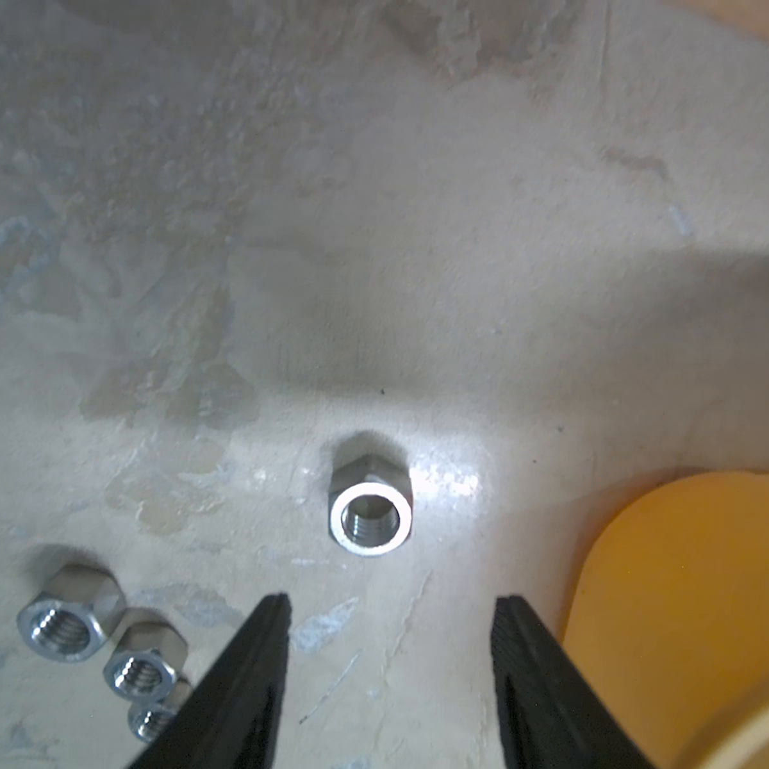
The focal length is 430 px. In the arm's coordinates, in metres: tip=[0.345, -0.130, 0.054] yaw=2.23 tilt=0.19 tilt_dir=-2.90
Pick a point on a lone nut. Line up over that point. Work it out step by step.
Lone nut: pixel (372, 518)
Where the gripper would land: (389, 530)
Gap right in the picture ≈ -0.005 m
Gap up in the picture ≈ -0.001 m
Picture right, in the arm's axes = (cos(yaw), sin(yaw)) = (cos(2.23), sin(2.23)) = (-0.612, 0.790)
Picture up, in the arm's axes = (-sin(yaw), cos(yaw)) = (-0.790, -0.612)
Move = gap right * picture right + gap up * picture up = -0.005 * (-0.612, 0.790) + (-0.001) * (-0.790, -0.612) = (0.004, -0.003) m
Goal = tip + move = (0.345, -0.130) + (0.004, -0.003) = (0.349, -0.133) m
Length of the move = sqrt(0.004^2 + (-0.003)^2) = 0.005 m
Lined up before moving (within 0.02 m)? 0.005 < 0.02, so yes
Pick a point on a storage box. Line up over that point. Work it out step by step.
Storage box: pixel (734, 565)
Where the gripper would land: (389, 530)
Gap right in the picture ≈ 0.076 m
Gap up in the picture ≈ 0.008 m (measured in the arm's xy plane; from this camera angle, the point appears below the landing spot)
Picture right, in the arm's axes = (cos(yaw), sin(yaw)) = (cos(2.23), sin(2.23)) = (-0.612, 0.790)
Picture up, in the arm's axes = (-sin(yaw), cos(yaw)) = (-0.790, -0.612)
Move = gap right * picture right + gap up * picture up = 0.076 * (-0.612, 0.790) + 0.008 * (-0.790, -0.612) = (-0.053, 0.055) m
Goal = tip + move = (0.345, -0.130) + (-0.053, 0.055) = (0.292, -0.075) m
Length of the move = sqrt((-0.053)^2 + 0.055^2) = 0.076 m
Lined up before moving (within 0.02 m)? 0.076 >= 0.02, so no
